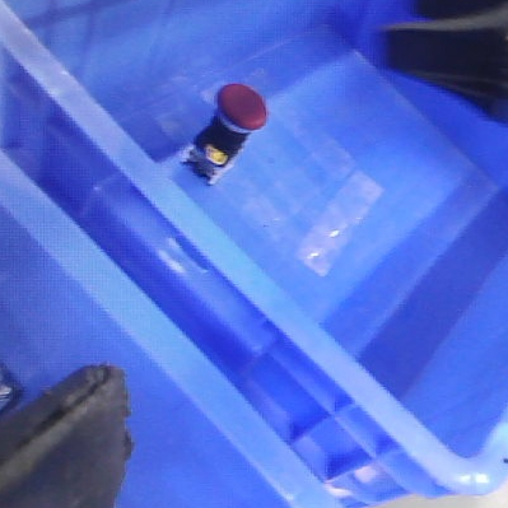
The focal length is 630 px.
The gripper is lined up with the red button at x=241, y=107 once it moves 4.6 cm to the left and 2.1 cm up.
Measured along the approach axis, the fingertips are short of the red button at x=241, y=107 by 34.8 cm.
